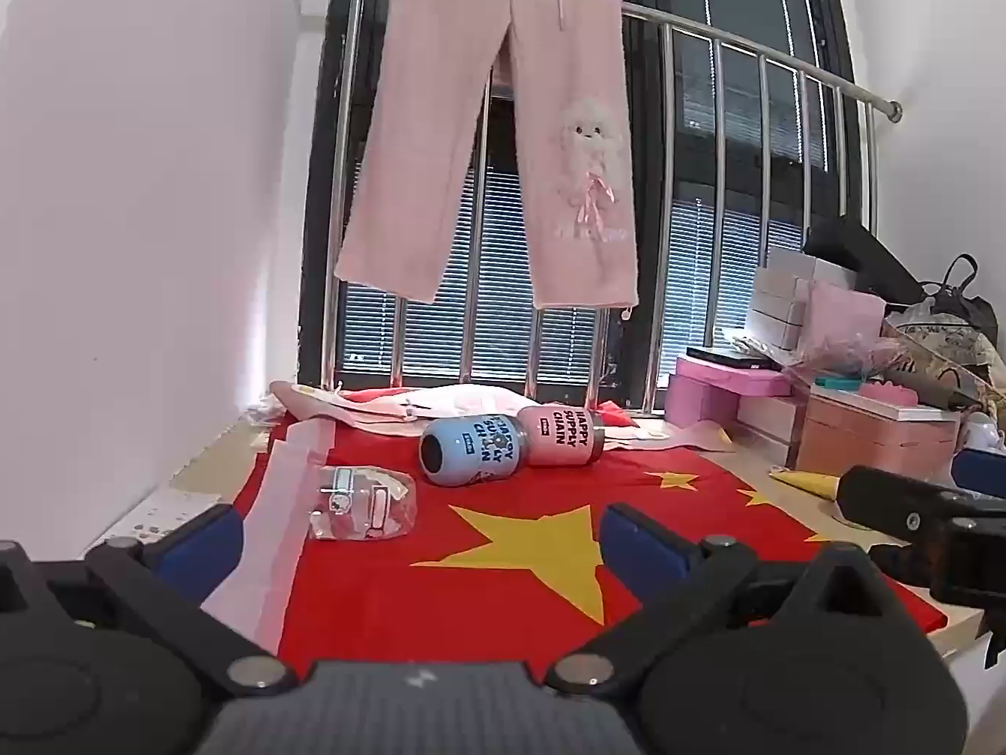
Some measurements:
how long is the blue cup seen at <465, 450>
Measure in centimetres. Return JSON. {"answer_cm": 12.8}
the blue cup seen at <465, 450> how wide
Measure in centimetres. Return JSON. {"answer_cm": 7.6}
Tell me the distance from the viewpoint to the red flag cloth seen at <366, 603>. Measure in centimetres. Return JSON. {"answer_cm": 38.4}
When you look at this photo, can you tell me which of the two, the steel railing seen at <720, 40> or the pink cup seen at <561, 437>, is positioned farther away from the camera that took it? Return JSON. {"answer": "steel railing"}
